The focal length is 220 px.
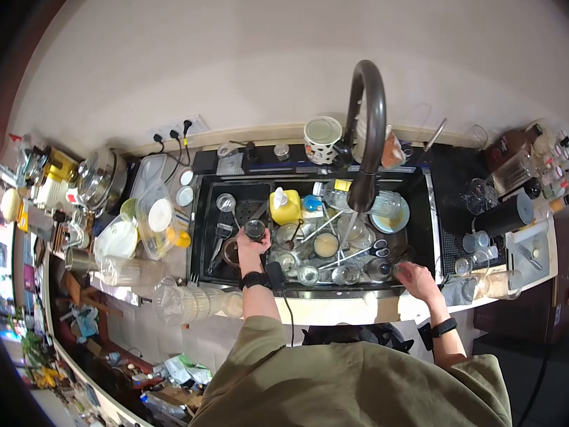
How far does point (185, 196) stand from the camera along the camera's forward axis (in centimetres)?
64.2

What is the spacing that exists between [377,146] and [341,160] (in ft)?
0.98

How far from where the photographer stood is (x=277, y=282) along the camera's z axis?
1.460 feet

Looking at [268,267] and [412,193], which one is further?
[412,193]

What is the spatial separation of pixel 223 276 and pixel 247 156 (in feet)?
1.22

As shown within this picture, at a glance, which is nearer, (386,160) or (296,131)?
(386,160)

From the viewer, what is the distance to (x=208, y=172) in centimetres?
63.5

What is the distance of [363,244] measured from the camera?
2.384 ft

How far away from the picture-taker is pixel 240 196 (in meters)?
0.75

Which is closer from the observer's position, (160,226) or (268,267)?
(268,267)

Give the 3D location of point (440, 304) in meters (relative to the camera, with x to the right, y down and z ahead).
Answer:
(0.331, 0.203, 0.356)

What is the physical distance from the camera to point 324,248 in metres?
0.66

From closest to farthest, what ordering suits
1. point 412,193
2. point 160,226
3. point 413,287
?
point 413,287, point 160,226, point 412,193

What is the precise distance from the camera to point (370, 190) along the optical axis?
33.3 centimetres

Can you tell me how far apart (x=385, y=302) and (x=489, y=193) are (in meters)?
0.44

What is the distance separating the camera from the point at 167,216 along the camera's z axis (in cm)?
52.7

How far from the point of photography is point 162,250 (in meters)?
0.55

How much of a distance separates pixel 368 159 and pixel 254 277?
0.32 m

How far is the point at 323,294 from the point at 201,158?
598mm

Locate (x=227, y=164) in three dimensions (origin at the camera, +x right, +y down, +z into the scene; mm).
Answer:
(-178, -149, 644)

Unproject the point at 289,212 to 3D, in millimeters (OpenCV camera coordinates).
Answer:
(13, -4, 595)

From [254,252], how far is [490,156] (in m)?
0.84

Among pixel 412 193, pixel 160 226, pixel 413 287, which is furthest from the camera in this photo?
pixel 412 193
